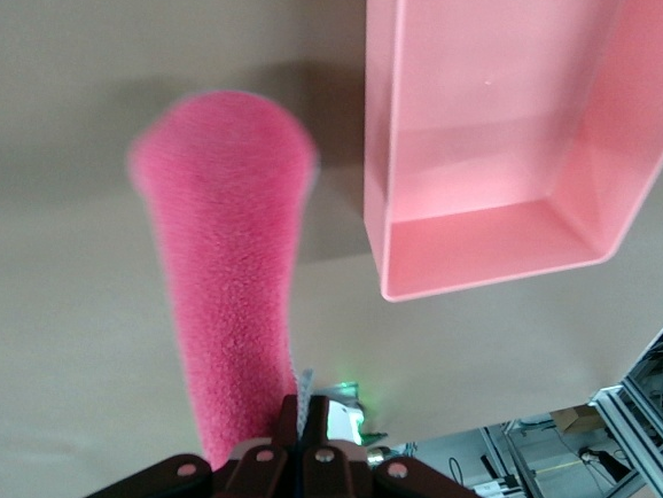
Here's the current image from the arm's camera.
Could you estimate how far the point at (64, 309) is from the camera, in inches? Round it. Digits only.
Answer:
18
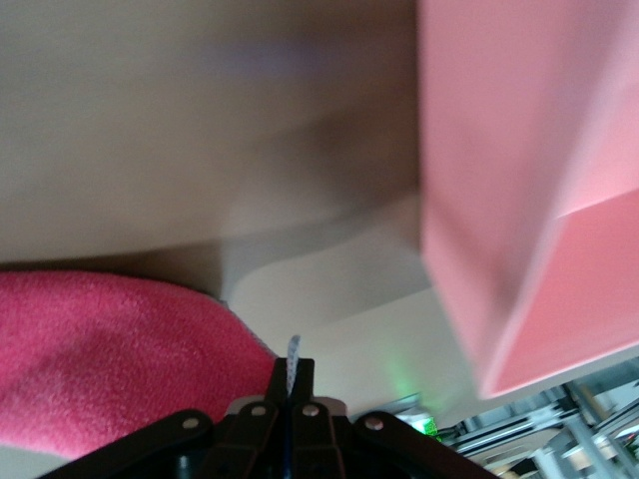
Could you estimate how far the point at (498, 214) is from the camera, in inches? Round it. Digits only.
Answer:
5
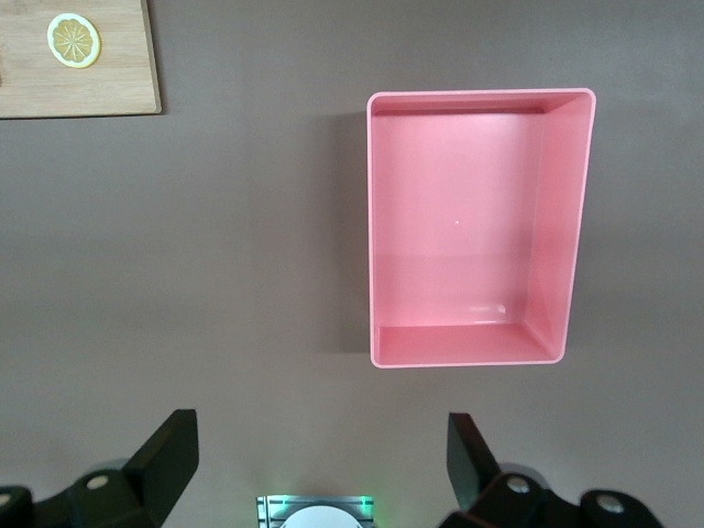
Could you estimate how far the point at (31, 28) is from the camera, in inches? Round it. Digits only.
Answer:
20
